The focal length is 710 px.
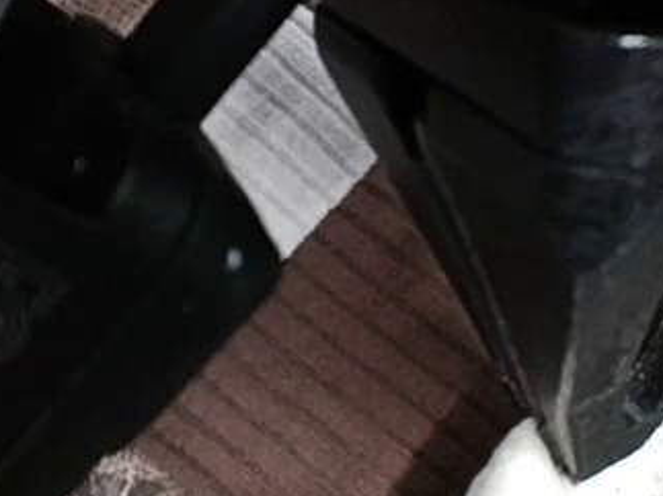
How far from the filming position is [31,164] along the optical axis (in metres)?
0.031

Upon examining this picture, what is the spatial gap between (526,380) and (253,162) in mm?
77

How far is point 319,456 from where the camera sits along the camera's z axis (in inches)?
4.85

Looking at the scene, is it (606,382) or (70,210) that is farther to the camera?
(606,382)

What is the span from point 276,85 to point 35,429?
0.116 m

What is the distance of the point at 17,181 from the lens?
0.031 m

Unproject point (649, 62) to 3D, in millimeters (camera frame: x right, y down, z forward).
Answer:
(17, -10, 34)

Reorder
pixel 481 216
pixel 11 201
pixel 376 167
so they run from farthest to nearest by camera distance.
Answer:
pixel 376 167 > pixel 481 216 > pixel 11 201

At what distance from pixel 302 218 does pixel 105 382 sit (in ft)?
0.324

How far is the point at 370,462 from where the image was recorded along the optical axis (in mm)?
123

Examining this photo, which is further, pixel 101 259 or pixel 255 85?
pixel 255 85

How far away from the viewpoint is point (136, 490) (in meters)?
0.122

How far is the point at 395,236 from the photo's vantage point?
13.6 centimetres

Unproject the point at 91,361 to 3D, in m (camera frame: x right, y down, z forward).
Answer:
(-0.014, 0.006, 0.038)

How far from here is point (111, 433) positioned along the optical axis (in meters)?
0.042

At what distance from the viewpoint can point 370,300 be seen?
132 millimetres

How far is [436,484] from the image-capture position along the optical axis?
122 mm

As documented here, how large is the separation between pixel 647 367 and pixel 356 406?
5.4 cm

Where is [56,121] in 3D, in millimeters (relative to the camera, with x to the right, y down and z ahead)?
(-14, -6, 33)

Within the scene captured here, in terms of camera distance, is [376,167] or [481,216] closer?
[481,216]

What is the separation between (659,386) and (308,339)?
0.207ft

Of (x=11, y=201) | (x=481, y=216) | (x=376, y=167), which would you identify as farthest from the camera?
(x=376, y=167)

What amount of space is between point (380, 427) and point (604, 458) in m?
0.041
